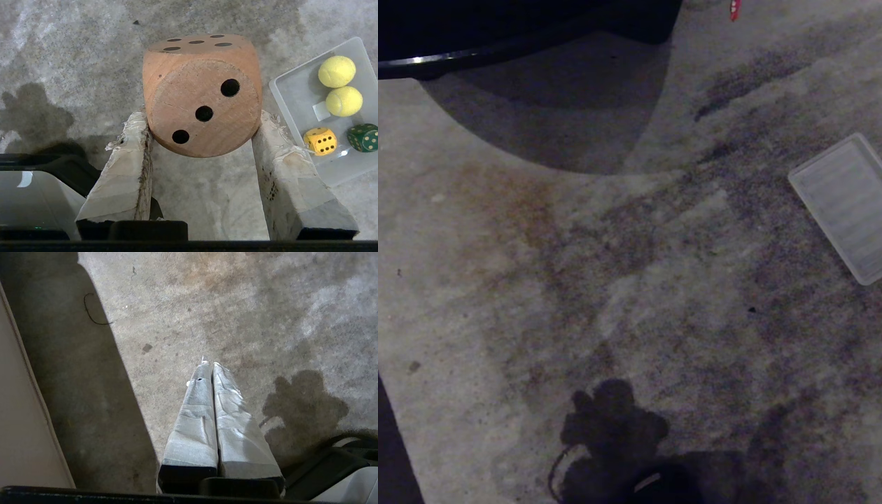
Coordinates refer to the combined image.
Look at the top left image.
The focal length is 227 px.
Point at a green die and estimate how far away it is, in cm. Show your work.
Location: (365, 137)
Edges: (364, 123), (367, 152)
Span in the image = √((367 - 364)² + (152 - 123)²) = 29 px
Real span ≈ 6.4 cm
Distance = focal length · real span / span in the image = 227 · 6.4 / 29 = 50.1 cm
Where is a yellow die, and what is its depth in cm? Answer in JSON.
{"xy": [320, 141], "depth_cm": 48.3}
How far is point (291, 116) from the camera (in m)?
0.530
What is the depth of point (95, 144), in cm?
57.7
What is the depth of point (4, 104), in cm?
57.4
